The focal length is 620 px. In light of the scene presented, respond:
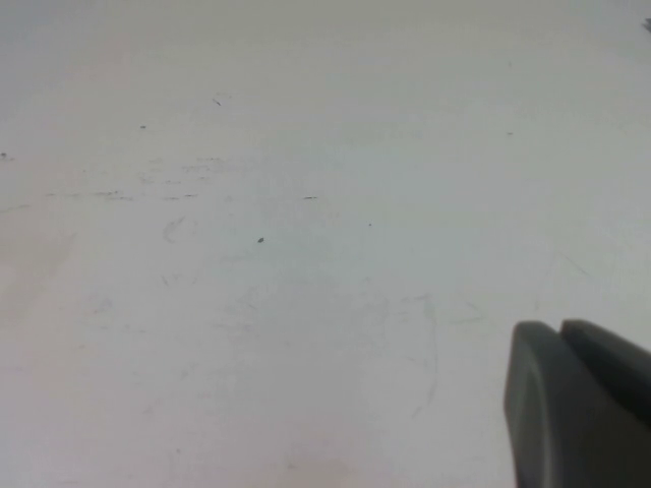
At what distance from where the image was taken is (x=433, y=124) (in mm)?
487

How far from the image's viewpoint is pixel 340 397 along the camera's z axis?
0.980ft

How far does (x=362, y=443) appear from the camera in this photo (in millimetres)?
278

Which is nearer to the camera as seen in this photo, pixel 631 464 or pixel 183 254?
pixel 631 464

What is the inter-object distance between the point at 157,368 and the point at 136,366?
0.011m

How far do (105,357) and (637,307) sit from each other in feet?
0.921

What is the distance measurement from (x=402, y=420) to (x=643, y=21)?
509 mm

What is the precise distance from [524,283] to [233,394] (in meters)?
0.170

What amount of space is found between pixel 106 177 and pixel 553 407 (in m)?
0.441

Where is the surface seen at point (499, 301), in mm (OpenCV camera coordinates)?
(96, 24, 335)

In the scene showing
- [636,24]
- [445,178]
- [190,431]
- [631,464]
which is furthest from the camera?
[636,24]

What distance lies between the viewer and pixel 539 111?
0.486 meters

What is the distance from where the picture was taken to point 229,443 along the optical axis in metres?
0.285

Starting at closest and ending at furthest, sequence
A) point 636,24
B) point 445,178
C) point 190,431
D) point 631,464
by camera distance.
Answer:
point 631,464 < point 190,431 < point 445,178 < point 636,24

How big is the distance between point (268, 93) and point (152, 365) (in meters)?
0.311

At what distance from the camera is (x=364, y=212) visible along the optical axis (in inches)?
16.10

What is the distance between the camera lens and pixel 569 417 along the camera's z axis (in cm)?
8.4

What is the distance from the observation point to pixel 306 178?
17.59 inches

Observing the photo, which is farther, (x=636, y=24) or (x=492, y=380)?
(x=636, y=24)

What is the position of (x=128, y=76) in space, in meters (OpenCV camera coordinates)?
(-0.192, -0.178, 0.612)

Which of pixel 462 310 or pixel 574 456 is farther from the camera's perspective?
pixel 462 310

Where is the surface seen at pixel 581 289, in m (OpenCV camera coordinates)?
(0.139, 0.017, 0.337)

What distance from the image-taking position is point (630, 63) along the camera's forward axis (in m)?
0.532
